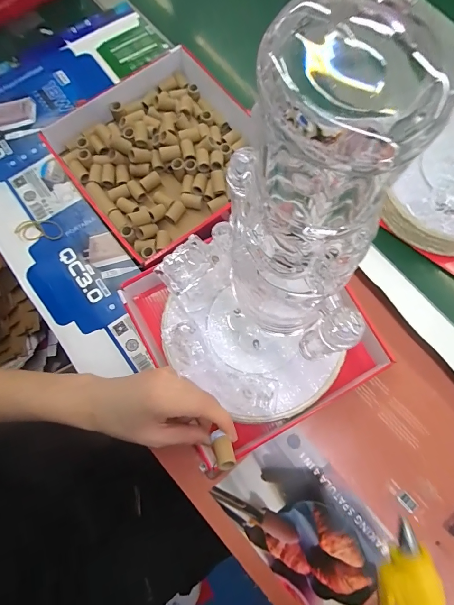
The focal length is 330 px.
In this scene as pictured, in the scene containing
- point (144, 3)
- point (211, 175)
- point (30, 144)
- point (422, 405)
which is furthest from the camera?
point (144, 3)

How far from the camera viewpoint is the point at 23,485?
1.318 ft

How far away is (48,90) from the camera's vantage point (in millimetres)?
529

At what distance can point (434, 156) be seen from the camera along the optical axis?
43.6 centimetres

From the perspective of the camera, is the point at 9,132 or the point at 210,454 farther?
the point at 9,132

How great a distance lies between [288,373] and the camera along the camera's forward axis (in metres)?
0.35

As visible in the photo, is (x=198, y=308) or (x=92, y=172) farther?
(x=92, y=172)

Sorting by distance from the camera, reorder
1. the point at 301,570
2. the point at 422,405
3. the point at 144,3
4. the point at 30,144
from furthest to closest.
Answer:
the point at 144,3, the point at 30,144, the point at 422,405, the point at 301,570

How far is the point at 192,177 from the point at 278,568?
482 mm

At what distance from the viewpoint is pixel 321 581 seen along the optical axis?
330 mm

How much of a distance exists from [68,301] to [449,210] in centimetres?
47.9

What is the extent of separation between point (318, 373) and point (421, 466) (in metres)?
0.17

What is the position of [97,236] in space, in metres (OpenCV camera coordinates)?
(-0.171, -0.085, 0.457)

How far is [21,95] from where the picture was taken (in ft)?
1.73

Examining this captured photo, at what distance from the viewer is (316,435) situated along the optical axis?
0.38 m

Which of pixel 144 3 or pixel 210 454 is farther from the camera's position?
pixel 144 3

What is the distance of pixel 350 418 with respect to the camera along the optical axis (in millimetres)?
382

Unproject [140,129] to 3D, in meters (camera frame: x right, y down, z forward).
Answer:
(-0.114, -0.228, 0.467)

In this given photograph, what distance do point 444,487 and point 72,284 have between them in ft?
1.68

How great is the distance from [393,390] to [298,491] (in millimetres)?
168

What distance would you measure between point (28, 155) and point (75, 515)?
0.49 m

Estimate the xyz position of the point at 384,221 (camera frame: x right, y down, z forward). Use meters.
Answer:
(0.215, -0.108, 0.448)

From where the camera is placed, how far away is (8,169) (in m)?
0.49
